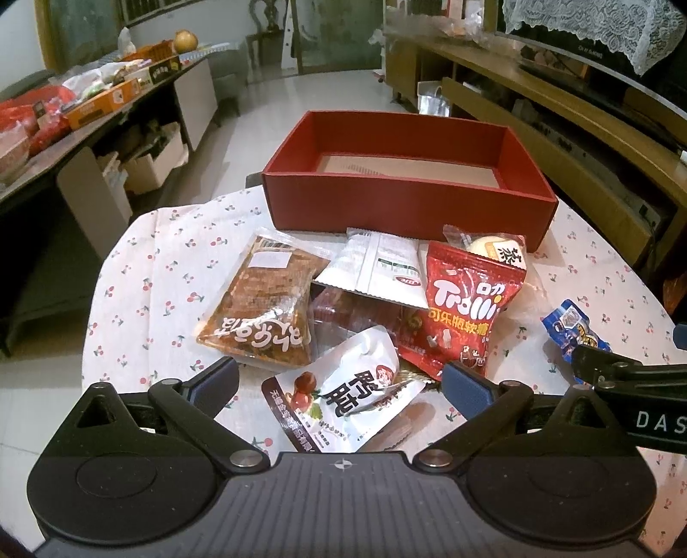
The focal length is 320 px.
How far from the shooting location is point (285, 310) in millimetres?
216

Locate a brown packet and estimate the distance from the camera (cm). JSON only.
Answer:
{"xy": [262, 309], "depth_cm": 21.8}

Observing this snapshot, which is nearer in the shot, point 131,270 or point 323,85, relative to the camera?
point 131,270

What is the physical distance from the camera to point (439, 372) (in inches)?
8.18

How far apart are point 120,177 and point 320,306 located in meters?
0.614

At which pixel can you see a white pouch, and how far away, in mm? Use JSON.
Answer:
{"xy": [348, 386], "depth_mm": 186}

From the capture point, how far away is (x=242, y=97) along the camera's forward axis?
5.847 ft

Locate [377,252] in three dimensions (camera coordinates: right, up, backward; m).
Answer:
(0.026, 0.028, -0.240)

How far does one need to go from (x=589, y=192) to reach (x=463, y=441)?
0.471 m

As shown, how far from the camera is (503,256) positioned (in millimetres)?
241

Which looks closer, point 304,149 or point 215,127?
point 304,149

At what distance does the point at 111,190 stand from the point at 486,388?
0.695m

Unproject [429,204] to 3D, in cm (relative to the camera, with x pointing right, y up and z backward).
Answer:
(7.9, 7.8, -28.0)

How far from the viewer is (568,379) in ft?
0.677

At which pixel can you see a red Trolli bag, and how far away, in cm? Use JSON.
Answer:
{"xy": [464, 309], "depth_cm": 21.7}

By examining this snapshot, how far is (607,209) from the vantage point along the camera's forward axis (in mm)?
321

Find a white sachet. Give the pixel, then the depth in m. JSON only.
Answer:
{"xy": [374, 271], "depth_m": 0.218}

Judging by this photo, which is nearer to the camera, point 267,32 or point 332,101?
point 332,101

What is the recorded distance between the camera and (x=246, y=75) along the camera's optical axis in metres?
1.452

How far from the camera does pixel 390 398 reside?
18.4cm

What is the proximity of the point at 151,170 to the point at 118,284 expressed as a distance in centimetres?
55.0
